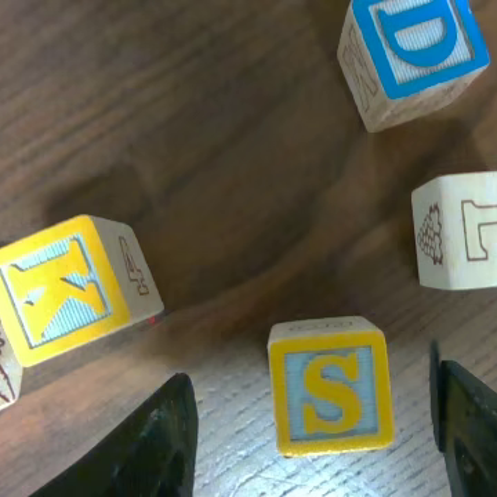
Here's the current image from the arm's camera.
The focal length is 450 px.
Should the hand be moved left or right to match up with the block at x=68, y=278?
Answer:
left
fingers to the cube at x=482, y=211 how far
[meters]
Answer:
0.068
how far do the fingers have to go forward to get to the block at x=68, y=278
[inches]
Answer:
1.0
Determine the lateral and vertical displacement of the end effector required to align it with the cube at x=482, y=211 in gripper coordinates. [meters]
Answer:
0.046 right, then 0.031 up
